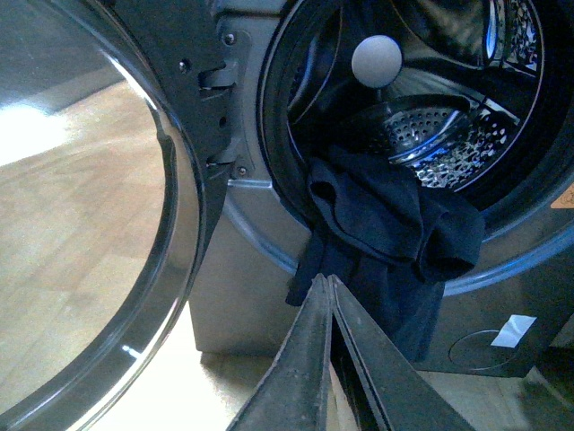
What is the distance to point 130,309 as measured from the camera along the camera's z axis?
0.338 m

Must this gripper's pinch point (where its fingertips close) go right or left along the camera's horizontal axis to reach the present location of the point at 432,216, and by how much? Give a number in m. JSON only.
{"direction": "right", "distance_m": 0.168}

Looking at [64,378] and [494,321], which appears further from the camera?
[494,321]

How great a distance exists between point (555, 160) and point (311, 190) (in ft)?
0.948

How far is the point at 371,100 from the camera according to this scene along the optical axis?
788mm

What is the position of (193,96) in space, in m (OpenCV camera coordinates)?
(-0.082, -0.109, 0.312)

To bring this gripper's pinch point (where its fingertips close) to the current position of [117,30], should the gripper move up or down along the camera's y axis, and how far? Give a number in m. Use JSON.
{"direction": "up", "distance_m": 0.139}

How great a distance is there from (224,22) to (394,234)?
296 millimetres

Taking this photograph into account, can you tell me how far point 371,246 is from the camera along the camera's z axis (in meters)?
0.429

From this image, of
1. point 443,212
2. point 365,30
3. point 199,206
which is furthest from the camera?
point 365,30

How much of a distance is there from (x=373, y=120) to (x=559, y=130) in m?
0.439

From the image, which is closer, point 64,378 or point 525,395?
point 64,378

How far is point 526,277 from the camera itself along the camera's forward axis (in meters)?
0.497

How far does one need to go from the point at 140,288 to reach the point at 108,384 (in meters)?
0.099

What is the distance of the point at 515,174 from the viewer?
45.5 centimetres

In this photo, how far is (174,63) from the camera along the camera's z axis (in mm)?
279

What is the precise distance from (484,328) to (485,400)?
0.497 ft

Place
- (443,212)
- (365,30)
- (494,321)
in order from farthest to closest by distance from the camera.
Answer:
(365,30) > (494,321) > (443,212)

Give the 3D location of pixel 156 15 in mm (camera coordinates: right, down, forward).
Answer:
(-92, -144, 249)

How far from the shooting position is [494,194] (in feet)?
1.545

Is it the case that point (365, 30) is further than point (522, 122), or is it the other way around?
point (365, 30)

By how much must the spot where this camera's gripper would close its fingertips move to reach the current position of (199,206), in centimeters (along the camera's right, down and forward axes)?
(-7.8, -2.9, 17.8)

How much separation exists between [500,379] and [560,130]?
46.8 cm

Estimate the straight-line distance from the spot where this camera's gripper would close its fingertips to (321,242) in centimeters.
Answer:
38.1

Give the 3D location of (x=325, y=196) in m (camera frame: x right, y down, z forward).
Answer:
(0.048, -0.031, 0.450)

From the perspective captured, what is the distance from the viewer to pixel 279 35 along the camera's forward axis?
13.74 inches

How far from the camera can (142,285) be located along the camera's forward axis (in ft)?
1.146
